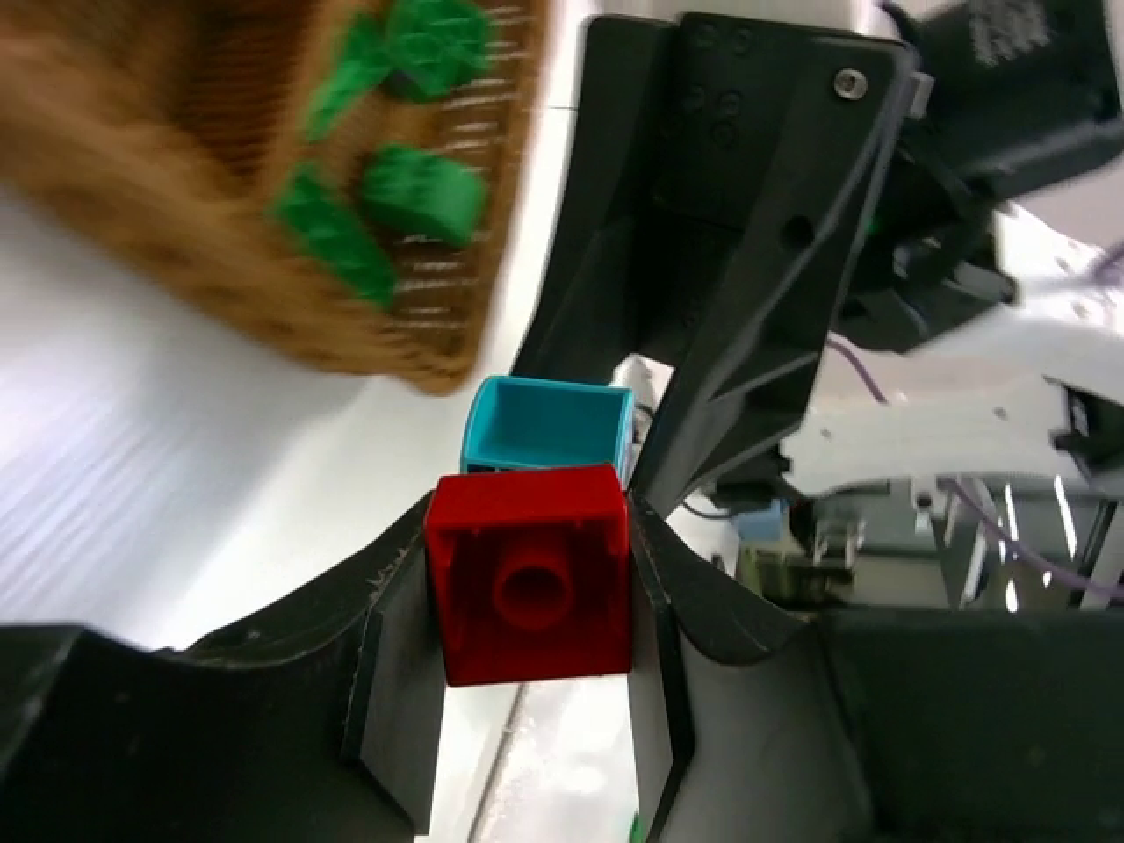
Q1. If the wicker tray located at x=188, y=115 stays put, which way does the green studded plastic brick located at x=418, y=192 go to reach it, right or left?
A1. Left

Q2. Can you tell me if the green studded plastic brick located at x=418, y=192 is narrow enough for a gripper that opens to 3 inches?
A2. Yes

